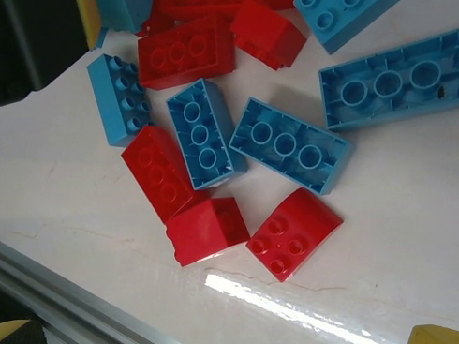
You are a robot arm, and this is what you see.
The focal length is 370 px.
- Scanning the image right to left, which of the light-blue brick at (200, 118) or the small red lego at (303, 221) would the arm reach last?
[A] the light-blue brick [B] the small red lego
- [A]
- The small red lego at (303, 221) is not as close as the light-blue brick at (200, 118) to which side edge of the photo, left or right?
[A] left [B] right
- [A]
